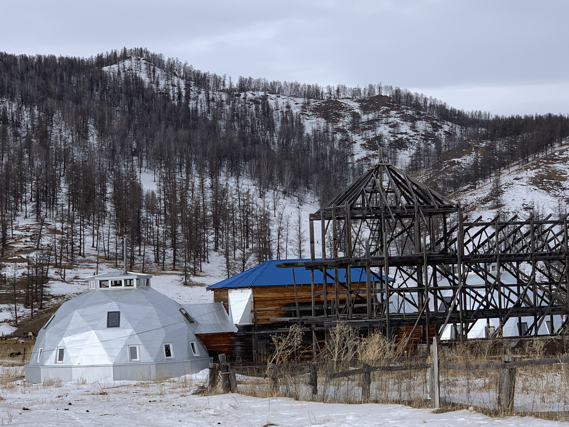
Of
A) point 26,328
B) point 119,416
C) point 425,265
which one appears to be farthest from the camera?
point 26,328

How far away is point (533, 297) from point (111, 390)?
22443 millimetres

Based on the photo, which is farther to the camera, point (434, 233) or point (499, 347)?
point (434, 233)

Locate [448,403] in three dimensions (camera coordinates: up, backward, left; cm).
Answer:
(-397, -1491, -343)

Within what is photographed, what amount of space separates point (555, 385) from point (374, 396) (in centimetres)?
452

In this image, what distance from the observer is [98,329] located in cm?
4163

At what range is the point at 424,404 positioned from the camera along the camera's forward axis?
50.7 ft

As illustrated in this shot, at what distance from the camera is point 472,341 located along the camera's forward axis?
2605 cm

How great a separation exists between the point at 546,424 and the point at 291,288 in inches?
1418

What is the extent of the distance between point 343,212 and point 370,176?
2448 millimetres

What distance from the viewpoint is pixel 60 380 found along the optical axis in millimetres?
37787

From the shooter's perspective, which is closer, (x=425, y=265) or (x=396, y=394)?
(x=396, y=394)

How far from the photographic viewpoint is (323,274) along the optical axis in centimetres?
3976

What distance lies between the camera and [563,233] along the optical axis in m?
39.7

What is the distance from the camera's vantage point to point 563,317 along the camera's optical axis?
163 ft

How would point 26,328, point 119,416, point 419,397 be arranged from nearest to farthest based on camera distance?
point 419,397 → point 119,416 → point 26,328

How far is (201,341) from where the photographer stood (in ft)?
148

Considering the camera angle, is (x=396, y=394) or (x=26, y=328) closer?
(x=396, y=394)

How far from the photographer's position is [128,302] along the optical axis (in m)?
43.4

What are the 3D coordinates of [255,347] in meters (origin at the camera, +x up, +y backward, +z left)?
(-8.48, -45.64, 1.82)

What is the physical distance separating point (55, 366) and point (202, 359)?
27.5ft

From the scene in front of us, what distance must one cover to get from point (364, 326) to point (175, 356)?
1177 centimetres

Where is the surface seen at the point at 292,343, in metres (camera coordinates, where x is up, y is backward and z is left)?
(-7.22, -40.13, -0.47)
